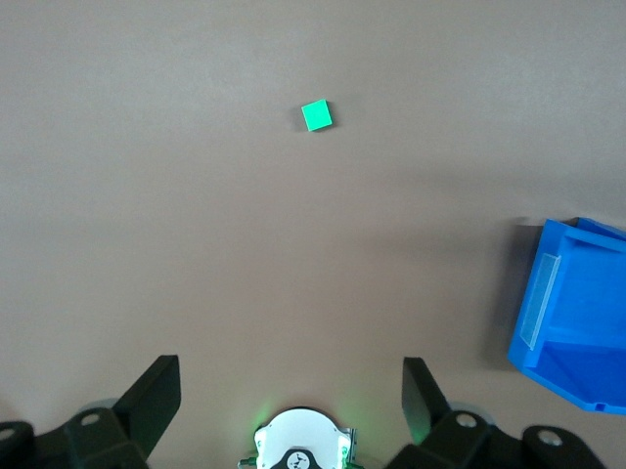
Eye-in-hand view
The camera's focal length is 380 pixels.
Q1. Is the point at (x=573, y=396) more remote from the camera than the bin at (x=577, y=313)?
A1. No

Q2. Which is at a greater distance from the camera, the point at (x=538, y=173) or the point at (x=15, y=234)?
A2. The point at (x=15, y=234)

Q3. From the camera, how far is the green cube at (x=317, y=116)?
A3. 21.3 inches

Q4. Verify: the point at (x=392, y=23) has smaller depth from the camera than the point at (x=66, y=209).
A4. Yes

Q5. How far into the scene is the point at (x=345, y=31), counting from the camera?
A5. 20.9 inches

